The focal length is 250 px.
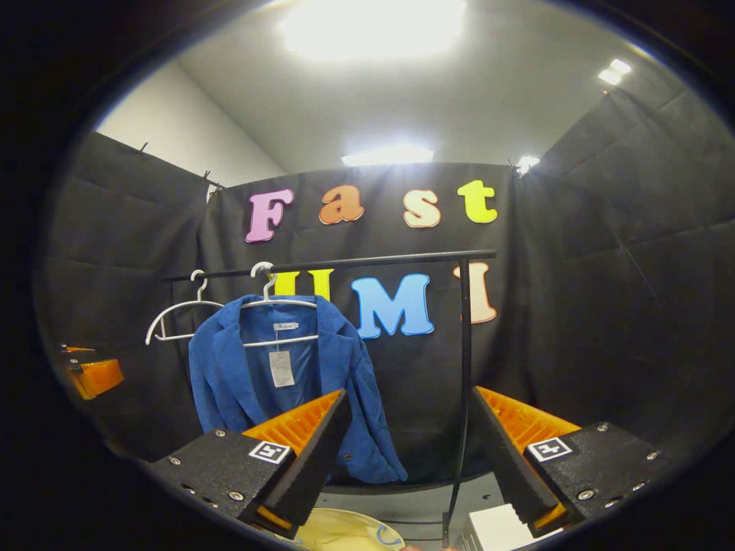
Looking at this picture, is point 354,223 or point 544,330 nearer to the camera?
point 544,330

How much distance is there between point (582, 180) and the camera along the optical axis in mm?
547

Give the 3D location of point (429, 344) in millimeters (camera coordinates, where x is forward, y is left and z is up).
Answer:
(941, -248, -323)

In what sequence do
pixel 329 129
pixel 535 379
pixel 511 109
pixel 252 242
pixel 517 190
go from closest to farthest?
pixel 535 379, pixel 517 190, pixel 252 242, pixel 511 109, pixel 329 129

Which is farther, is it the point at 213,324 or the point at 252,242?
the point at 252,242

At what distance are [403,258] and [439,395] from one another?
79.2 cm

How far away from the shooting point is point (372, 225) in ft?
3.62

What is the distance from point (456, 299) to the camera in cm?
97.1

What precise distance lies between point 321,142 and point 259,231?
201.9cm

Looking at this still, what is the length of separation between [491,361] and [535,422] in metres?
0.95

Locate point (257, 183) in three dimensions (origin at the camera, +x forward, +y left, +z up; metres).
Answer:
(1.243, 0.669, 0.603)

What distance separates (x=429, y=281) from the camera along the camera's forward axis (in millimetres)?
1006

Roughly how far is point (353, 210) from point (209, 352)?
37.02 inches

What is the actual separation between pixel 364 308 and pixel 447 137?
8.386 ft

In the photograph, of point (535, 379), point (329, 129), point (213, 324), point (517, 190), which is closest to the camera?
point (213, 324)

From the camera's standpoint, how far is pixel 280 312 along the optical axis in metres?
0.51

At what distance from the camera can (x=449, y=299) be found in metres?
0.97

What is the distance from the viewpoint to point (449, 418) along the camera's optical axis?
834 mm

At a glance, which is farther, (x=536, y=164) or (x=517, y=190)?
(x=517, y=190)

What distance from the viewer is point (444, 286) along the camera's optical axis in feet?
3.25

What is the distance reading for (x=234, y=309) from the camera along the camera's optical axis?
0.42 metres

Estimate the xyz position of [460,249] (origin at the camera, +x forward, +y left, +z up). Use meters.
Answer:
(1.018, -0.406, 0.135)

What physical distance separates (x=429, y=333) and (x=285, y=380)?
654 millimetres
